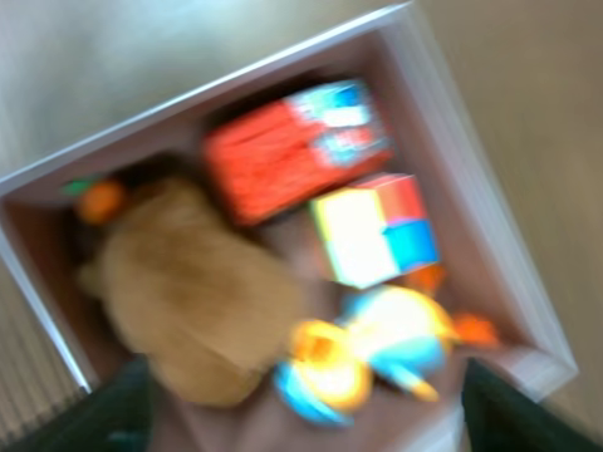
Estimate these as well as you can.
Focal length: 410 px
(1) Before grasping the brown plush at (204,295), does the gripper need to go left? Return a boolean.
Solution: true
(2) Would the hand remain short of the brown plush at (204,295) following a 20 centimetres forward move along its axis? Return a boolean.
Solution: false
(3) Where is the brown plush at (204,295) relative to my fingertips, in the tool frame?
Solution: left by 4.7 centimetres, then down by 3.1 centimetres, then forward by 7.7 centimetres
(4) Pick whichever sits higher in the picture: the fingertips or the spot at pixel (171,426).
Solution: the fingertips
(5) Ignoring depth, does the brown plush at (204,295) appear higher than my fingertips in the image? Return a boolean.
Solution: true
